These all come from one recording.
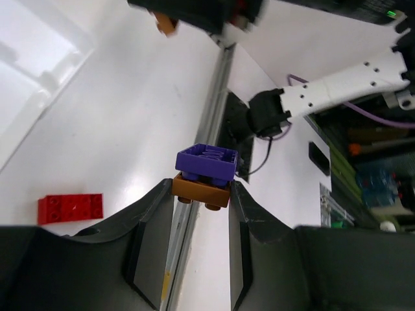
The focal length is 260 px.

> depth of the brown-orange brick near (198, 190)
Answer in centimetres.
13.8 cm
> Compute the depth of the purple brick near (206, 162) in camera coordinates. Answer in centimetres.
13.5 cm
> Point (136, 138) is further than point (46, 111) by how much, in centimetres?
8.7 cm
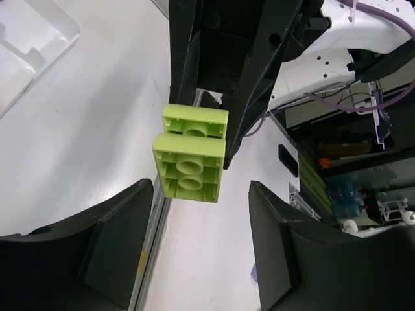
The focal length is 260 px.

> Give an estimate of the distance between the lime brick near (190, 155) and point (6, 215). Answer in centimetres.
29.3 cm
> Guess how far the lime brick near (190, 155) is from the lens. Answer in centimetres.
11.4 cm
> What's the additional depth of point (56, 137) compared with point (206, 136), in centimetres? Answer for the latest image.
23.4 cm
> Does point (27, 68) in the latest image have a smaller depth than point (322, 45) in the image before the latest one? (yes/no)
yes
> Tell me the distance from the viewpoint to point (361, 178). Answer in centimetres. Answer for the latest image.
429.7 cm
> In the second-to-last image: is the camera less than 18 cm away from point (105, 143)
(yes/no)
no
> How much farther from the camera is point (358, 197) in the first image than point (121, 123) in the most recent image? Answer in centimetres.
373.5 cm
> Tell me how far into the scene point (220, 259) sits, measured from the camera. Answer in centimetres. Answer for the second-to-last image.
47.3 cm
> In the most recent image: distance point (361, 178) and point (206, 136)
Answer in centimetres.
494.7 cm
